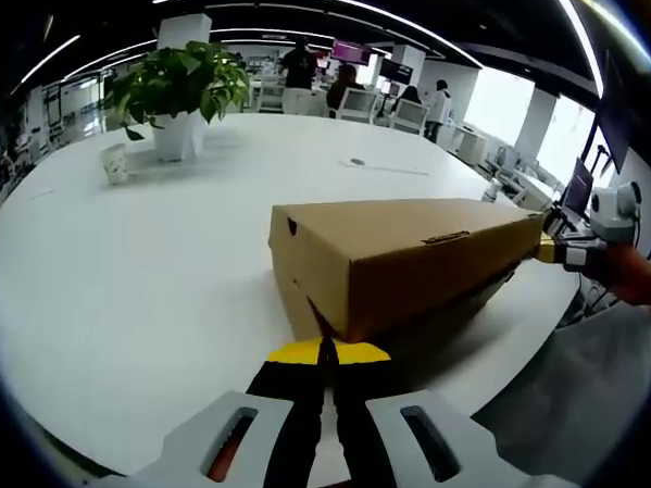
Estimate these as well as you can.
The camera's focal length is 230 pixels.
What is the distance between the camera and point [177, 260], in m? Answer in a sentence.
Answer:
Measured from the camera, point [177, 260] is 0.252 meters away.
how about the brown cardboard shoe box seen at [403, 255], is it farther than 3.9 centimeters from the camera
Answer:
Yes.
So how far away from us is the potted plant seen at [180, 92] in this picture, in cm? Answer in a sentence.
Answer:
The potted plant seen at [180, 92] sits 31.9 centimeters from the camera.
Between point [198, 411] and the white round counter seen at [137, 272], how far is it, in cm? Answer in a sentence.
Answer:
The Euclidean distance from the white round counter seen at [137, 272] to point [198, 411] measures 19.0 centimeters.
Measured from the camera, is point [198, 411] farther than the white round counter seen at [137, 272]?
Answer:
No.
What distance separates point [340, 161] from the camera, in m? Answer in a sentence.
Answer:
Measured from the camera, point [340, 161] is 0.578 meters away.
